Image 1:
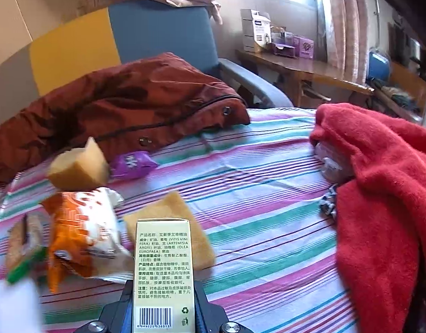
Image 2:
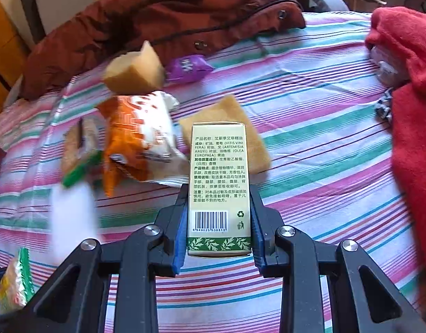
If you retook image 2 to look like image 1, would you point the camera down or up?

up

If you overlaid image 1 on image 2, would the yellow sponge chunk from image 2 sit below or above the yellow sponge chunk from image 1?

above

